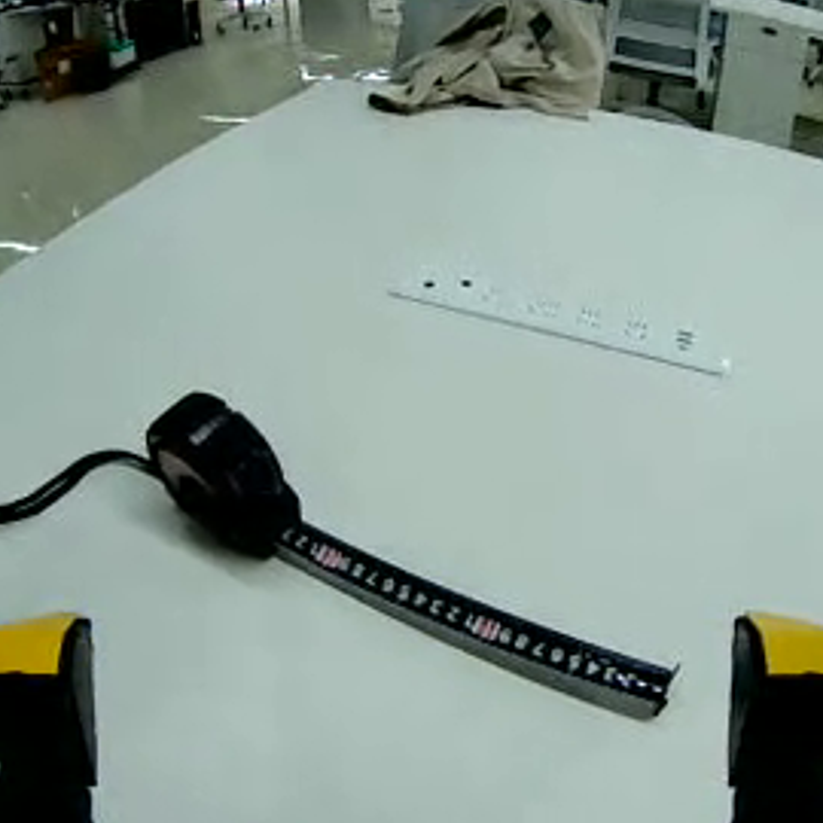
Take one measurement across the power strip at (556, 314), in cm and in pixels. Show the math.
True size: about 29.4 cm
Endpoints: (406, 277), (726, 356)
Size in pixels = sqrt((726 - 406)^2 + (356 - 277)^2) = 330 px
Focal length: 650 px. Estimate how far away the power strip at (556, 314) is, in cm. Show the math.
Depth = focal length * true size / size in pixels = 650 * 29.4 / 330 = 57.9 cm
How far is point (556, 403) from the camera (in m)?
0.46
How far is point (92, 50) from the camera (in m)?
3.95
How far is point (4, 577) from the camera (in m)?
0.33
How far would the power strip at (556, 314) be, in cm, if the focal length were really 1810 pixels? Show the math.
Depth = focal length * true size / size in pixels = 1810 * 29.4 / 330 = 161.3 cm
